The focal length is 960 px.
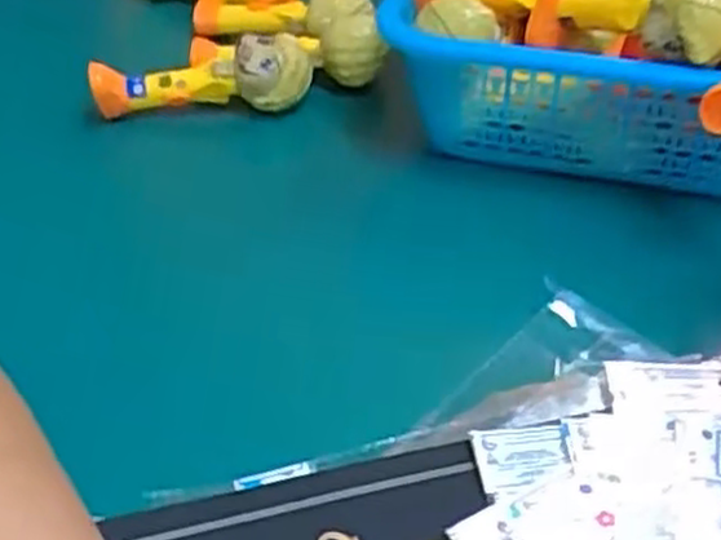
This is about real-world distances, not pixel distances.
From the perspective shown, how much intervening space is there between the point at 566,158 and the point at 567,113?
3.6cm

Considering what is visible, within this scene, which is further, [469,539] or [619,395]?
[619,395]

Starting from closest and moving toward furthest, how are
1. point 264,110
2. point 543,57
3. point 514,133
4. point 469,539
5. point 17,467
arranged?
point 17,467 → point 469,539 → point 543,57 → point 514,133 → point 264,110

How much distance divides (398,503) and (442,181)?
0.293 meters

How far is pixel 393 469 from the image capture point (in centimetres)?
37.3

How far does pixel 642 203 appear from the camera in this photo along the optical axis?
524mm

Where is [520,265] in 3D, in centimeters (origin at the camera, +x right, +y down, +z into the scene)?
(10.2, -0.3, 60.9)

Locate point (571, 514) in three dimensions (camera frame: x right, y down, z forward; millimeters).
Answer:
(76, 89, 340)

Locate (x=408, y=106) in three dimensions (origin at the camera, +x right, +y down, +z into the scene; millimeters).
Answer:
(30, -100, 590)

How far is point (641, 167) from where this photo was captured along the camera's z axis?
20.51 inches

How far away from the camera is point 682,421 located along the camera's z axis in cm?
37.8

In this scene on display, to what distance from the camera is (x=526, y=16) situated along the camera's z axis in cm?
58.4

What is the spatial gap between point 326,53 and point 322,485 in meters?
0.337

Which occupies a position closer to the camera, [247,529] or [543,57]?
[247,529]

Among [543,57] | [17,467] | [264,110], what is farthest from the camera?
[264,110]

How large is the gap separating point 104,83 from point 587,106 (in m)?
0.282

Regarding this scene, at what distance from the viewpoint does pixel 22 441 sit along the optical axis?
0.311 meters

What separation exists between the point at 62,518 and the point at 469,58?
12.15 inches

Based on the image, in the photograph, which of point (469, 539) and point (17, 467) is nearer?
point (17, 467)

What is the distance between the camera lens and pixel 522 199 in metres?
0.561

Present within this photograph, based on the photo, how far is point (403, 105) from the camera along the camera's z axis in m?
0.593

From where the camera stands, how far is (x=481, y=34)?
1.617 feet

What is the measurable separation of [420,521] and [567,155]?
25.8 cm
